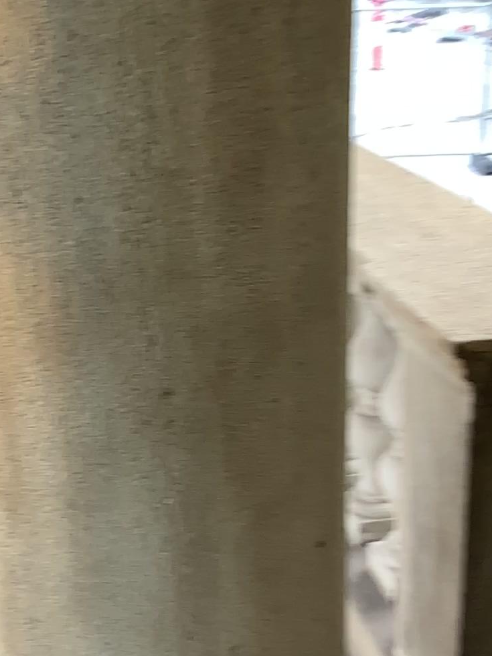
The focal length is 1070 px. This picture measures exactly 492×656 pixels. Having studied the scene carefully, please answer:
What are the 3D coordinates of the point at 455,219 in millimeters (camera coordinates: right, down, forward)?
(392, -203, 2030)

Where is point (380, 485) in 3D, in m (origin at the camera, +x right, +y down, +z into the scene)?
(0.29, 0.34, 2.31)

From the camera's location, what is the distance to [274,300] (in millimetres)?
959

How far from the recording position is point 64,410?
0.96 m

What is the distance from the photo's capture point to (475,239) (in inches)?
75.4

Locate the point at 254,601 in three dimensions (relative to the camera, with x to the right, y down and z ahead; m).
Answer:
(0.01, 0.27, 1.06)

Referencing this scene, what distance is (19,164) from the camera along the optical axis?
890 millimetres

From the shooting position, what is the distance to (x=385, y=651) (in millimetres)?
2142

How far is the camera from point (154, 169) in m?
0.88

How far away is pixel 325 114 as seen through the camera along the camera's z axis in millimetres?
968

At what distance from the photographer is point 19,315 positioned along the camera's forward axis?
3.08ft

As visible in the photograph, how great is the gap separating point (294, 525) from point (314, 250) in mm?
279

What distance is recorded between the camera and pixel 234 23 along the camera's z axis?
2.82 ft
